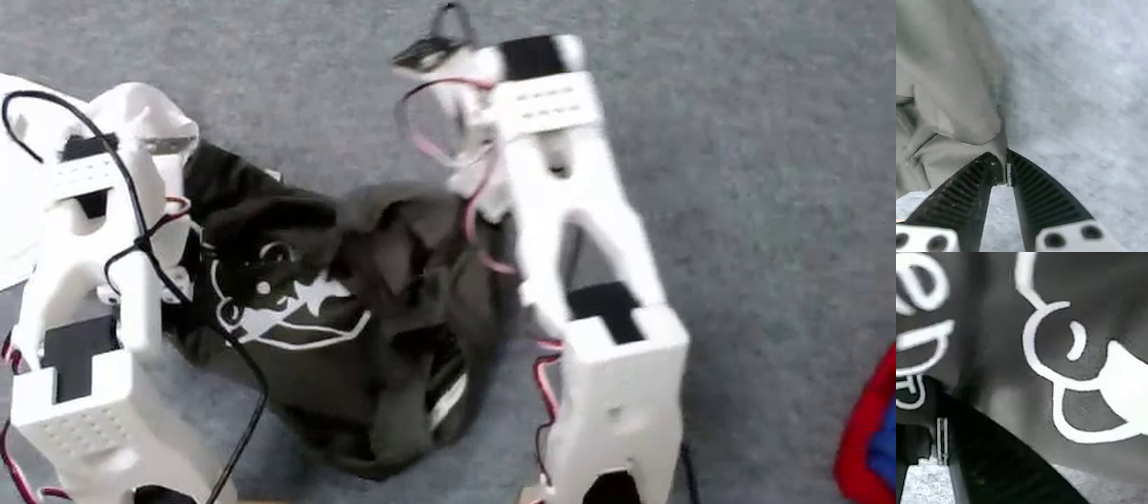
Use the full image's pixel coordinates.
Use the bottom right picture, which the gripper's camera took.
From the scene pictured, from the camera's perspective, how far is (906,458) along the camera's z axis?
0.383 feet

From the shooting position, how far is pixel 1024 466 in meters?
0.105

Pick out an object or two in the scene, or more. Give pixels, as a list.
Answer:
- shirt [1125,293]

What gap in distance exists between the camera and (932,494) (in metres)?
0.192

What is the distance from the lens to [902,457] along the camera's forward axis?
11.4 cm
